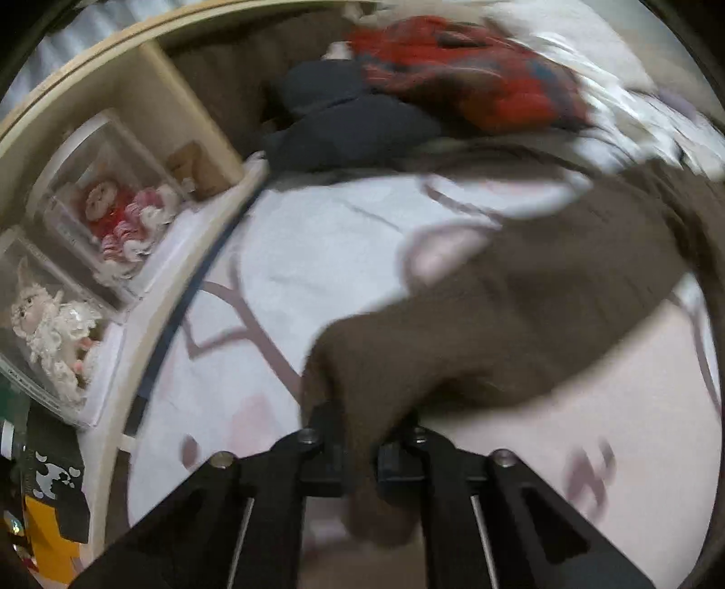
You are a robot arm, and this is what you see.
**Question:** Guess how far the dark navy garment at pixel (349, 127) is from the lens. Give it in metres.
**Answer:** 0.224 m

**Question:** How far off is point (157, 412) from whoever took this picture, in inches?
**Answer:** 6.6 in

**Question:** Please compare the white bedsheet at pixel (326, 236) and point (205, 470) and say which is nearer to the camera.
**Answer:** point (205, 470)

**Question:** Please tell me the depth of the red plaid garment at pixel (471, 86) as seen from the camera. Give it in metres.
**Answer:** 0.153 m

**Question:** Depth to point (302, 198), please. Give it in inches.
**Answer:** 10.5 in

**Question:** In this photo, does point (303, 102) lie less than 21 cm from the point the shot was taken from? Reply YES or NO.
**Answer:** NO

